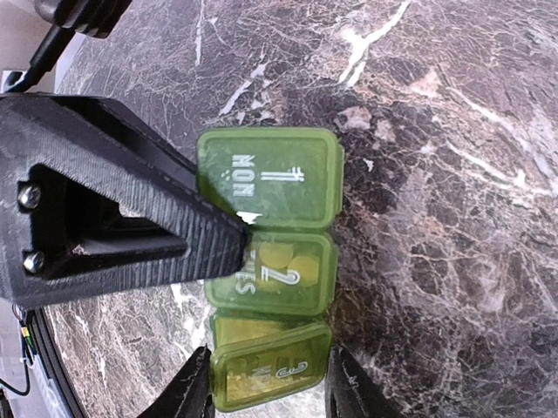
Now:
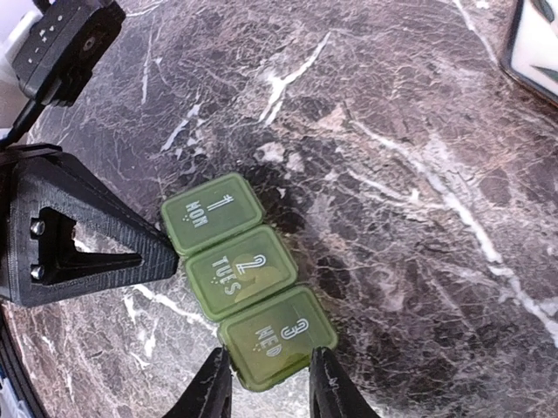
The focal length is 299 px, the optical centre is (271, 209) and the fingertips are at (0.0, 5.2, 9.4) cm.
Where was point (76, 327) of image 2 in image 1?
[113, 309]
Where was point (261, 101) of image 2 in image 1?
[340, 60]
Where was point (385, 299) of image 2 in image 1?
[485, 296]
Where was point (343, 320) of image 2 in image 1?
[436, 319]
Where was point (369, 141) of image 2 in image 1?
[469, 111]
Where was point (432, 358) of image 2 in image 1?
[526, 367]
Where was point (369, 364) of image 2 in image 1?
[458, 371]
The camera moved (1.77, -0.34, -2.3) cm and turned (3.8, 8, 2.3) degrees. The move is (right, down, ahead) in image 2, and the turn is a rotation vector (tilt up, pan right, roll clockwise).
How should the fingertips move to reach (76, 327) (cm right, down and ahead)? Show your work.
Same point in image 1: (113, 309)
Lens distortion: too large to triangulate
Depth by eye: about 19.3 cm
Right of the camera: about -15.7 cm
Down from the camera: about 9.5 cm
Offset = (right, down, depth) - fingertips = (-15.7, 9.5, 19.3) - (0.0, 5.2, 9.4) = (-15.7, 4.3, 9.9) cm
If I closed now, would that point be between the fingertips? no
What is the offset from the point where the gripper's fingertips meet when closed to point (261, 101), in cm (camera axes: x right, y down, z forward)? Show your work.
Same point in image 1: (340, 60)
Lens distortion: too large to triangulate
Depth by eye: about 16.2 cm
Right of the camera: about -0.6 cm
Down from the camera: about -6.1 cm
Offset = (right, down, depth) - fingertips = (-0.6, -6.1, 16.2) - (0.0, 5.2, 9.4) = (-0.6, -11.3, 6.8) cm
If I closed now, would that point be between the fingertips? no
